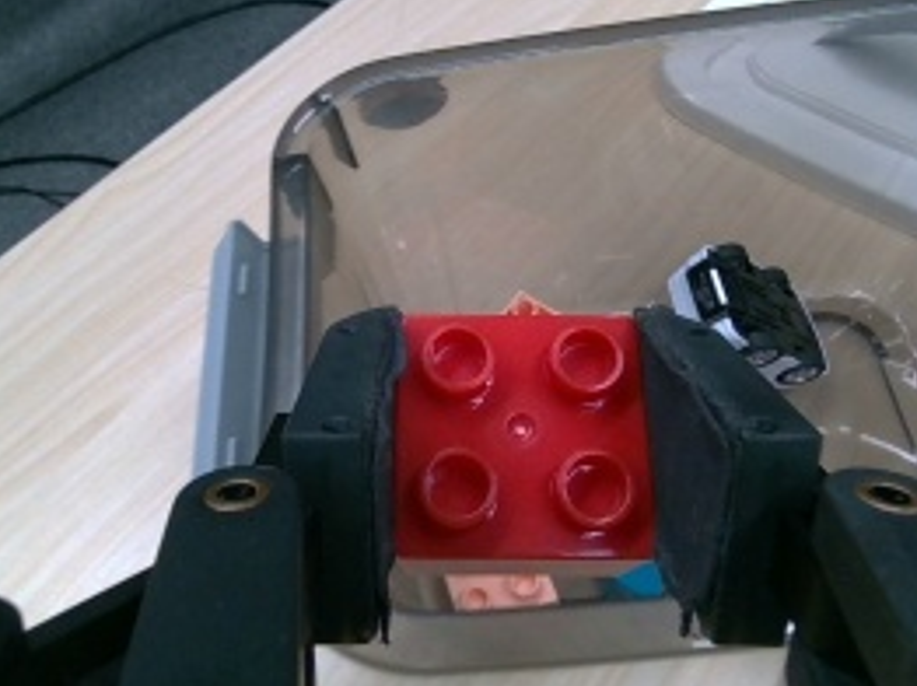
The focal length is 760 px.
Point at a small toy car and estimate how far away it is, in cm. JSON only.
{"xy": [736, 295], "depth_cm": 25.0}
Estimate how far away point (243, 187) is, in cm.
37.8
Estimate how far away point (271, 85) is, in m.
0.414
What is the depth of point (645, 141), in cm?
35.4
